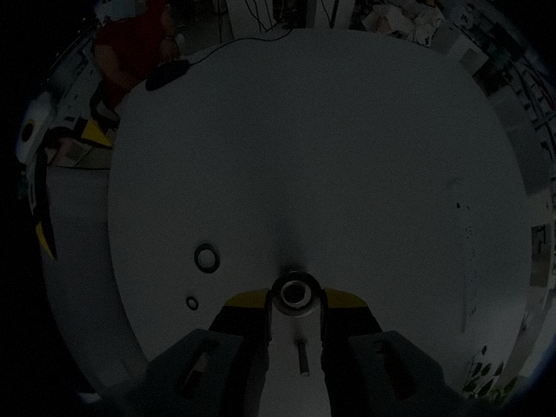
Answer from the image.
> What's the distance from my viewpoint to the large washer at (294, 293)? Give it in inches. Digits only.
5.0
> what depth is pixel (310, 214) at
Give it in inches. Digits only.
8.1
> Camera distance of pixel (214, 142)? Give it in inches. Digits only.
8.8
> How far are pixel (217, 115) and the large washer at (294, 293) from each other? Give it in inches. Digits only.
9.9
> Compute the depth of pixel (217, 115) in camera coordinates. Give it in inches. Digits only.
9.1
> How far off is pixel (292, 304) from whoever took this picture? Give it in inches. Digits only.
4.9
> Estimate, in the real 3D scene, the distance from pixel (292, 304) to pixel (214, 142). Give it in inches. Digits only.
8.5
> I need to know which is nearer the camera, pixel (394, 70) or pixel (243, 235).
pixel (243, 235)
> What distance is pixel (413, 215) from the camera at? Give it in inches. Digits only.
8.0
